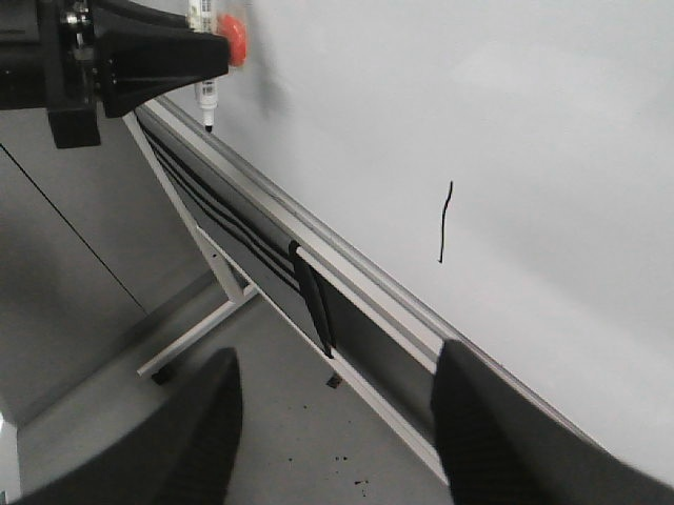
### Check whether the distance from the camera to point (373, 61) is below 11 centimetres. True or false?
false

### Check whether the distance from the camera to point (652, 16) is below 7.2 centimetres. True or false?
false

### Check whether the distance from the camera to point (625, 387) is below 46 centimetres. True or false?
true

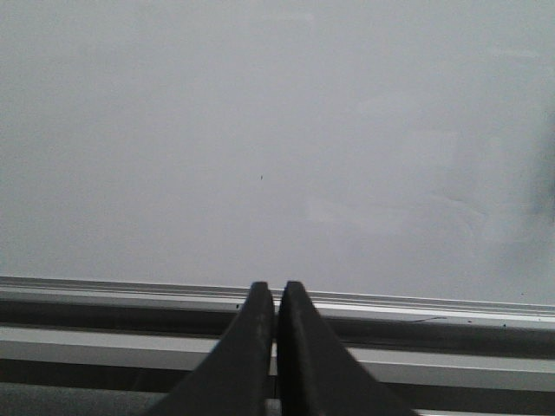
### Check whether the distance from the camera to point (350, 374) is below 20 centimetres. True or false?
true

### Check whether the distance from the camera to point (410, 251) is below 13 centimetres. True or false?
false

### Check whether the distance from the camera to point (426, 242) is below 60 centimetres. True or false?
true

